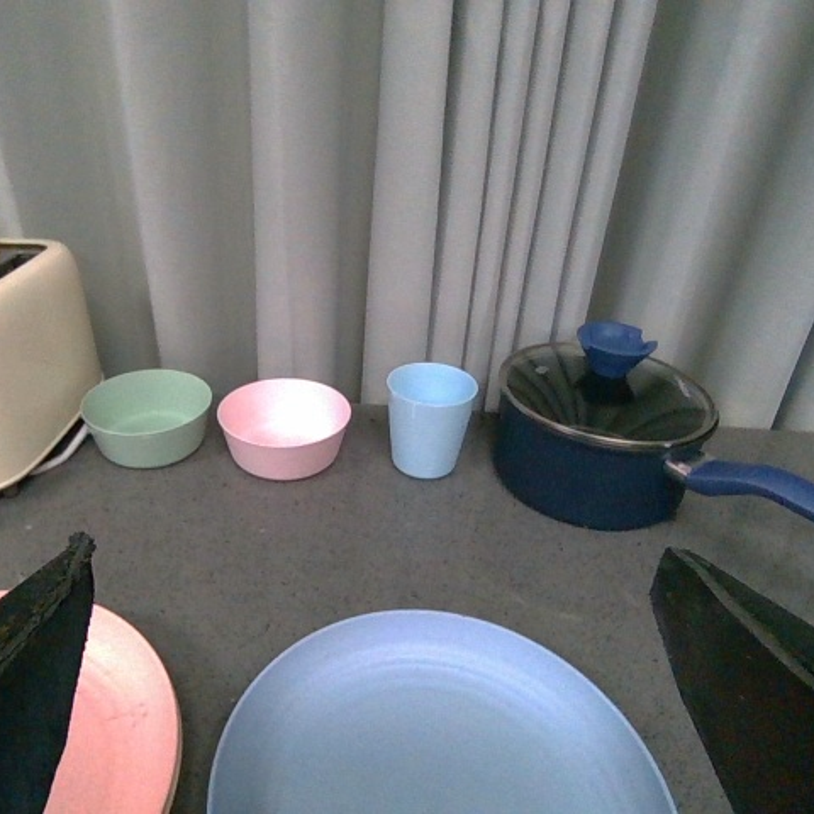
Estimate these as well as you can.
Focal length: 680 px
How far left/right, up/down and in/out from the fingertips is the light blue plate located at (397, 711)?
0.041 m right, 0.273 m down, 0.175 m forward
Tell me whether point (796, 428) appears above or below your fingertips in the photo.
above
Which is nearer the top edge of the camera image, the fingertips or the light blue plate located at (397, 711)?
the fingertips
